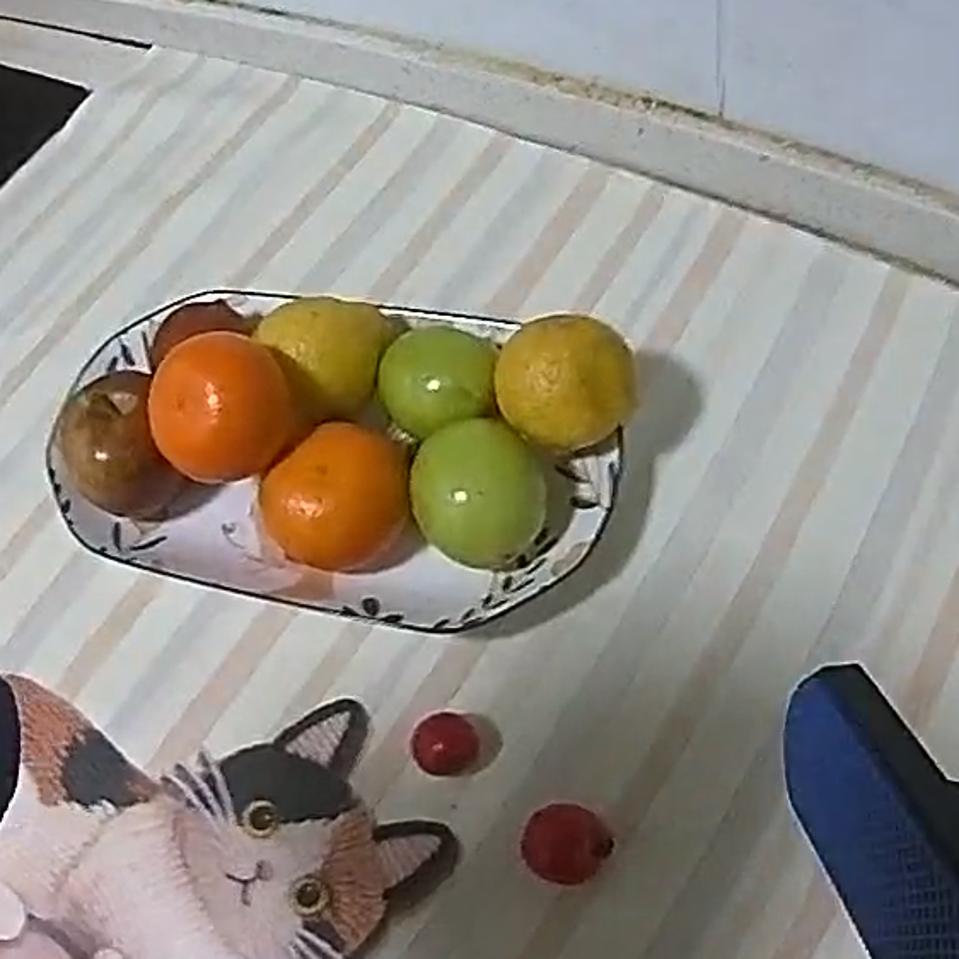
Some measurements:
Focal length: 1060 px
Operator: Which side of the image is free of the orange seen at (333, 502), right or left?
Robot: Right
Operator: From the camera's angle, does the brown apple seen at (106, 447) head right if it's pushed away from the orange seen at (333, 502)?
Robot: No
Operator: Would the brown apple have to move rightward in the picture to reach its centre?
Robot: Yes
